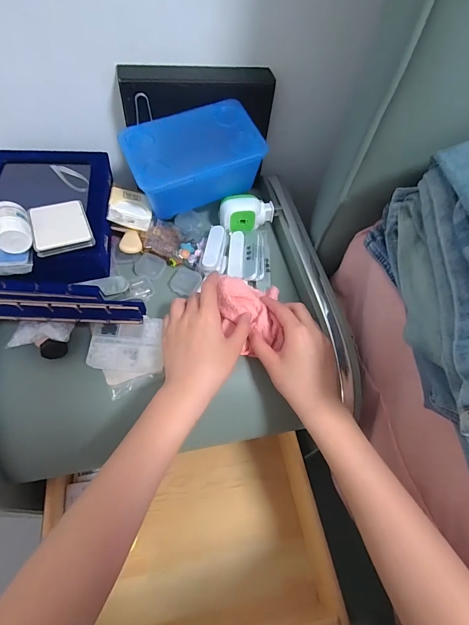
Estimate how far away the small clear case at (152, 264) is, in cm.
43.4
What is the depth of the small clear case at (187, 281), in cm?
42.9
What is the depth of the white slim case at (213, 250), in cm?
44.3
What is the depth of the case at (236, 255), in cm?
45.4
